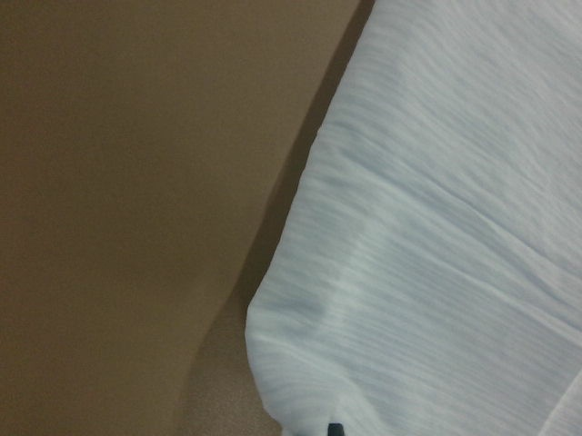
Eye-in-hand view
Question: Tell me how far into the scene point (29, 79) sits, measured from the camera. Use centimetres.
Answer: 15.3 cm

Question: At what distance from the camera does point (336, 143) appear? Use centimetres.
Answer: 17.5 cm

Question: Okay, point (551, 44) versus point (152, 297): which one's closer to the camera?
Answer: Point (152, 297)

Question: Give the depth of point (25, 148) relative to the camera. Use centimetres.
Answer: 15.3 cm

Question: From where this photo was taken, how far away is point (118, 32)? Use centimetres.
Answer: 15.9 cm

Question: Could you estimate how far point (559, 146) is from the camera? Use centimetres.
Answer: 20.8 cm

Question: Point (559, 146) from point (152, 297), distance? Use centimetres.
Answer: 20.3 cm

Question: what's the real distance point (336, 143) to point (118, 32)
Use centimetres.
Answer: 9.4 cm

